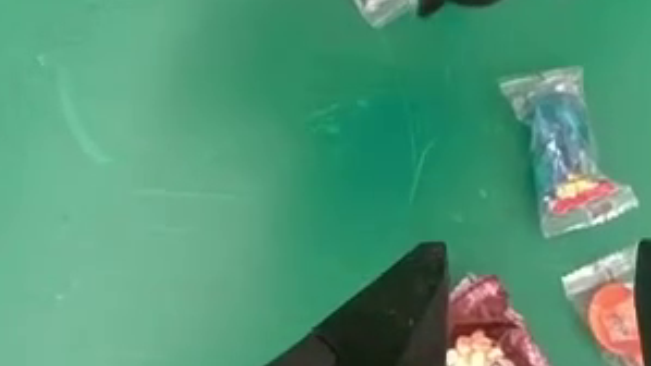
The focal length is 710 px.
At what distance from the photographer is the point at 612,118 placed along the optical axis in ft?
0.94

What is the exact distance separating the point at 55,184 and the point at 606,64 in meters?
0.22

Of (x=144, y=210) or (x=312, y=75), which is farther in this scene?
(x=312, y=75)

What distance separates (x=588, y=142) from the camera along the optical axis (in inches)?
10.80

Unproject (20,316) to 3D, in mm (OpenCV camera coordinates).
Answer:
(-93, 41, 242)

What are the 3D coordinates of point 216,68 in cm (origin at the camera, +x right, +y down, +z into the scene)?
(-3.9, -4.3, 27.2)

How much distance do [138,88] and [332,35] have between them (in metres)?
0.07

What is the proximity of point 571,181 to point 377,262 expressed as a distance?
8.1 centimetres

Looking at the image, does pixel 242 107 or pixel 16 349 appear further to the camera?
pixel 242 107

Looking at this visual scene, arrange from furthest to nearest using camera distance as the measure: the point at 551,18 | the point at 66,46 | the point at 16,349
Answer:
the point at 551,18
the point at 66,46
the point at 16,349

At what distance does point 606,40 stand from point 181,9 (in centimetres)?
17.9

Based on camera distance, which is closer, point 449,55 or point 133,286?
point 133,286

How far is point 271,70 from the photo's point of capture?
10.81 inches

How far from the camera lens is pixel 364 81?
278mm

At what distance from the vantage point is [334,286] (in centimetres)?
25.4

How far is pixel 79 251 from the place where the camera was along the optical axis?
0.816ft

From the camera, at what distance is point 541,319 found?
258 millimetres

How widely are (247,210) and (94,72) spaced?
0.07 m

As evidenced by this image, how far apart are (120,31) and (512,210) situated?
16.1 cm

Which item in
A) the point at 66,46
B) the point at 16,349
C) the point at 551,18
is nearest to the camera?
the point at 16,349

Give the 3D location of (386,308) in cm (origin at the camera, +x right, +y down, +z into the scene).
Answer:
(0.7, 1.4, 8.1)

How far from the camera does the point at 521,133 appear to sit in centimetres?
27.8

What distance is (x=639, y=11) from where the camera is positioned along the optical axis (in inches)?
11.92
